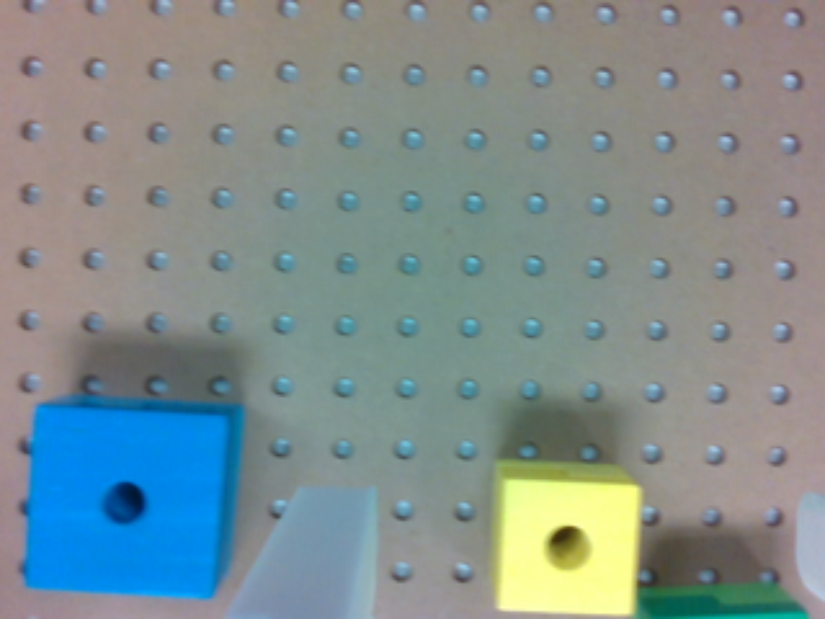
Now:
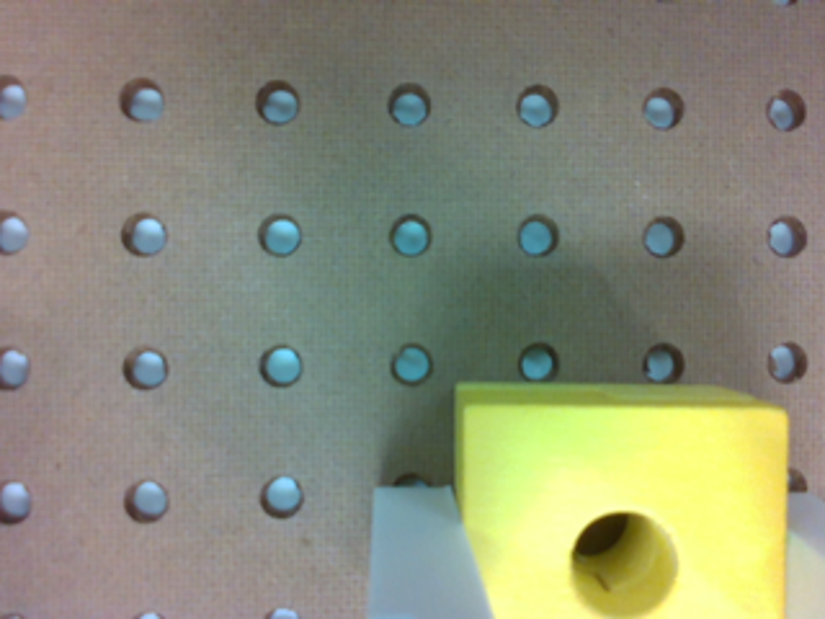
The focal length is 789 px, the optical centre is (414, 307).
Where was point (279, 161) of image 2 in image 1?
[407, 353]
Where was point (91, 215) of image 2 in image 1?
[321, 378]
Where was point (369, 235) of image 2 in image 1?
[449, 389]
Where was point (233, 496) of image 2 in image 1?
[383, 509]
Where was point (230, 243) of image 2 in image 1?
[384, 391]
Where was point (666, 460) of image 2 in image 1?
[574, 508]
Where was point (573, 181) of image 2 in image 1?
[548, 364]
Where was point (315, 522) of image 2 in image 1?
[421, 523]
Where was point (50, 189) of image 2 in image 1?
[303, 366]
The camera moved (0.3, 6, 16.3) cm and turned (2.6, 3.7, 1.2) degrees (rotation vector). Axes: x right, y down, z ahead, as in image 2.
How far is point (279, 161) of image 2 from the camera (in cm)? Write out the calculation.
Same point in image 1: (407, 353)
Lens distortion: small
Without the rotation = (407, 353) rotated by (-2.6, -3.7, -1.2) degrees = (357, 390)
Shift in y = 390 - 161 = 229 px
Pixels from centre = 390 - 307 = 83 px
Depth = (focal length * move down - pixels from centre * move ahead) / shift = (789 * 6 - 83 * 16.3) / 229 = (4734 - 1352.9) / 229 = 3381.1 / 229 = 14.8 cm
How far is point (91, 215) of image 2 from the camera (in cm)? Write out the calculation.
Same point in image 1: (321, 378)
Lens distortion: small
Without the rotation = (321, 378) rotated by (-2.6, -3.7, -1.2) degrees = (270, 418)
Shift in y = 418 - 215 = 203 px
Pixels from centre = 418 - 307 = 111 px
Depth = (focal length * move down - pixels from centre * move ahead) / shift = (789 * 6 - 111 * 16.3) / 203 = (4734 - 1809.3) / 203 = 2924.7 / 203 = 14.4 cm
